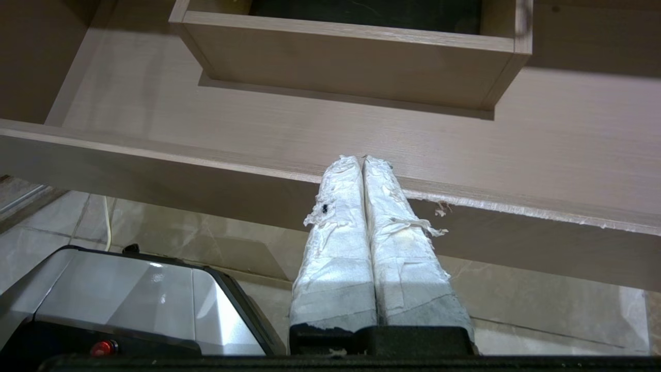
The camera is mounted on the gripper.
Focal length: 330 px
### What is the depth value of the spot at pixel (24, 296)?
The z-distance from the camera to the spot at pixel (24, 296) is 42.6 centimetres.

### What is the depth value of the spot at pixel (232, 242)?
The z-distance from the camera to the spot at pixel (232, 242) is 65.3 centimetres.

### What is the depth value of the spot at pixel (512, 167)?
The z-distance from the camera to the spot at pixel (512, 167) is 41.6 centimetres.

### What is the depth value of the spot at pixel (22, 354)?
The z-distance from the camera to the spot at pixel (22, 354) is 42.7 centimetres.

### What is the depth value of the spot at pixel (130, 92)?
The z-distance from the camera to the spot at pixel (130, 92) is 49.6 centimetres.

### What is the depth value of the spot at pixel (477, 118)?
The z-distance from the camera to the spot at pixel (477, 118) is 43.8 centimetres.

